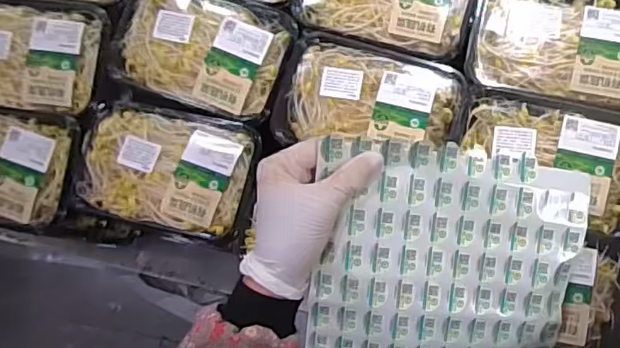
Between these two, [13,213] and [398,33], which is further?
[13,213]

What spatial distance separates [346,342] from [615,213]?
0.918 ft

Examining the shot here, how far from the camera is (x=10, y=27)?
0.70 meters

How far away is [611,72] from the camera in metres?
0.50

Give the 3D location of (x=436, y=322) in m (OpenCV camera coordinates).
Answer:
(0.100, 0.117, 0.419)

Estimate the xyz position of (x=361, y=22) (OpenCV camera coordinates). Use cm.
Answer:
(5.8, -15.4, 59.9)

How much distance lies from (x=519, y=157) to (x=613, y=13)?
236 mm

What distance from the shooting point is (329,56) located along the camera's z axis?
1.958 feet

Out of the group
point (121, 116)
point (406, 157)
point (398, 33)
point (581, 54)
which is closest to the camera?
point (406, 157)

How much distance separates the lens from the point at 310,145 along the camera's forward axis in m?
0.41

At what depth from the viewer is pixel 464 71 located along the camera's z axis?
1.821 ft

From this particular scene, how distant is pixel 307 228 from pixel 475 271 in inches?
5.29

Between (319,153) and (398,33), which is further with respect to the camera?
(398,33)

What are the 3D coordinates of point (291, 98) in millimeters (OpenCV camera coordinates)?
(-13, -75, 604)

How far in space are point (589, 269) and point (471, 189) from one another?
160mm

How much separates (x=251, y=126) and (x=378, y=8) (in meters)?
0.18

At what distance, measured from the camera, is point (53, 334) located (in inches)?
66.61

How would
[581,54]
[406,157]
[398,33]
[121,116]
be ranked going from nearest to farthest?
[406,157]
[581,54]
[398,33]
[121,116]

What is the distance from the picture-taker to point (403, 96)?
56.2 centimetres

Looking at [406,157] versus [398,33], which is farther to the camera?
[398,33]

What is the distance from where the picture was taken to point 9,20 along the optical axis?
2.305ft

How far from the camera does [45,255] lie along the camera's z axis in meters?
1.64

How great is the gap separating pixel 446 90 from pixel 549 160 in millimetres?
125
